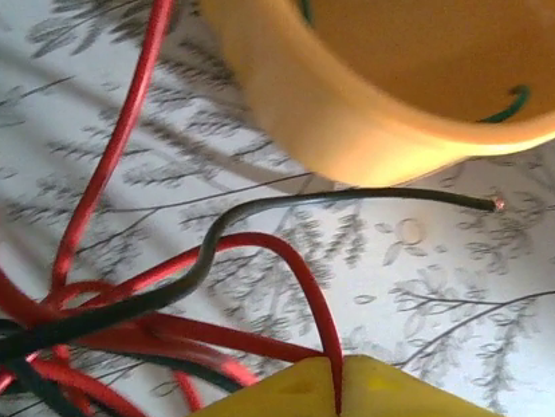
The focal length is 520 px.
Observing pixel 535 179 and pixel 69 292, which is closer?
pixel 69 292

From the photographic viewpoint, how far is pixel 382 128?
102mm

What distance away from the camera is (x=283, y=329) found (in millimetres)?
150

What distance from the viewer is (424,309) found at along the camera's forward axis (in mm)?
161

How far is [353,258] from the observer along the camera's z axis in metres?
0.160

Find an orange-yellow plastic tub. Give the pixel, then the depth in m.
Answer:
(339, 128), 0.115 m

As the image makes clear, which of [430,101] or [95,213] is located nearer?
[95,213]

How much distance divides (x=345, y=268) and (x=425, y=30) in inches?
3.79

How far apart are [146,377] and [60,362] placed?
21 millimetres

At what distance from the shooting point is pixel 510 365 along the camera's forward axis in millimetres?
162

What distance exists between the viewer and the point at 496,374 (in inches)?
6.29

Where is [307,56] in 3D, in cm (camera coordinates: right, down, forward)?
(0.6, -2.9, 10.0)

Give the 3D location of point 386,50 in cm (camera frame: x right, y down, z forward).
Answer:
(3.9, -5.6, 18.1)

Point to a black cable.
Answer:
(339, 197)

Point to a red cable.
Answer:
[126, 128]

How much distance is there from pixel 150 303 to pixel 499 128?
7.6cm

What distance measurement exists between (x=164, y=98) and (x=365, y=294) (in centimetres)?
8.5

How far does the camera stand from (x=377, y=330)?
0.155m

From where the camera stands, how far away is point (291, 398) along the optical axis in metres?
0.076

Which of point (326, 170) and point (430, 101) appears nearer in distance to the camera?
point (326, 170)
